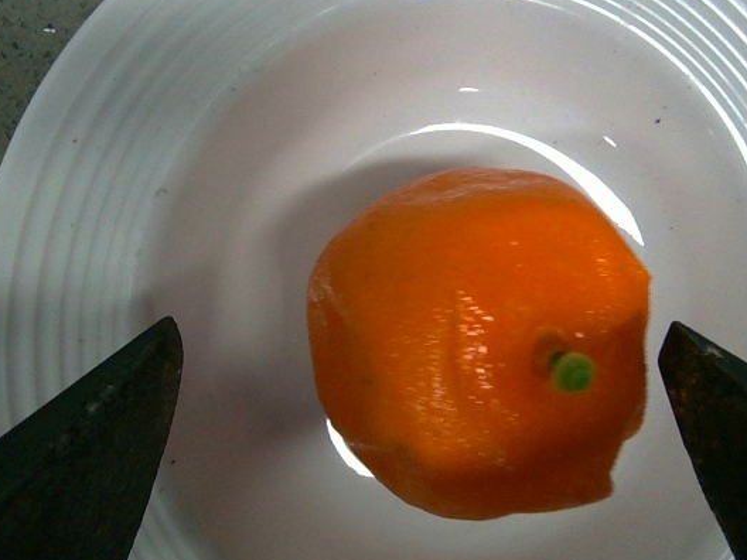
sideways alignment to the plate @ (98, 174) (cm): 6.5 to the left
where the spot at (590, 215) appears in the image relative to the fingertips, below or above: above
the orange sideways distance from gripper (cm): 0.7 to the right
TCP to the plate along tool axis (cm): 2.8
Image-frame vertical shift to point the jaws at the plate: up
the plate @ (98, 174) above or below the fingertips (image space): above
